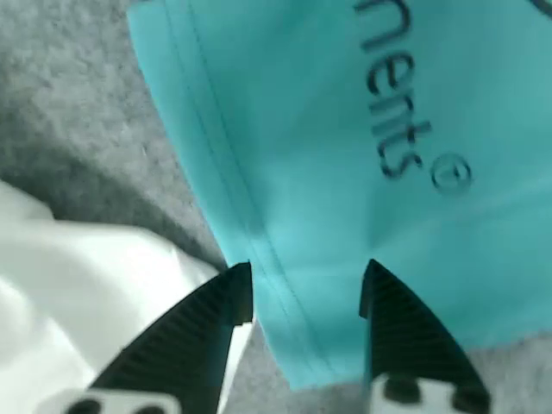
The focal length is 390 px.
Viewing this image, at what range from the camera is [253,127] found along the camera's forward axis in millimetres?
124

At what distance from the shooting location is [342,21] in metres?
0.112

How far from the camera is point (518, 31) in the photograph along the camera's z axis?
11.3cm

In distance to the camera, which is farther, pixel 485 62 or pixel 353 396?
pixel 353 396

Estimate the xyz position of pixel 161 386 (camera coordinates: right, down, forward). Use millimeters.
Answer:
(-23, 37, 81)

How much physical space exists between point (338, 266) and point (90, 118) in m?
0.099

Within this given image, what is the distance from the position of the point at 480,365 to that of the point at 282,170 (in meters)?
0.134

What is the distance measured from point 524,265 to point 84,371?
0.153m

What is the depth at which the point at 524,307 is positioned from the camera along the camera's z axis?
15.0 centimetres

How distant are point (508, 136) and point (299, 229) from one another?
7.4 centimetres

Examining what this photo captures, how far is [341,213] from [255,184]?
3.2cm

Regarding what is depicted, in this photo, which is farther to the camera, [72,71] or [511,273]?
[511,273]

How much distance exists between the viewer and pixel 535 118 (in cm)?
12.3

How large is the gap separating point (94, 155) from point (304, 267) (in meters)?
0.083

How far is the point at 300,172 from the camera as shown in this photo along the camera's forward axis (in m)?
0.130

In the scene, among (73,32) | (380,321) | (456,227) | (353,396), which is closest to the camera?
(380,321)

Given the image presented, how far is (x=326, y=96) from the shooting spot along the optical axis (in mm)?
121

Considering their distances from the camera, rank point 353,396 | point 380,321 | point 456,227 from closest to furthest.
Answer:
point 380,321, point 456,227, point 353,396

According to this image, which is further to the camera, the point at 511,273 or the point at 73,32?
the point at 511,273

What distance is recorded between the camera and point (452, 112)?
0.124 metres

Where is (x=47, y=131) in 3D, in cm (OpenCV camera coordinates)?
(-7.3, -2.5, 12.6)

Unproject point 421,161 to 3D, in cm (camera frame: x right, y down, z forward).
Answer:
(5.0, -1.6, 13.2)

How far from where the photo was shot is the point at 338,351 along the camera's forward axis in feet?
0.533
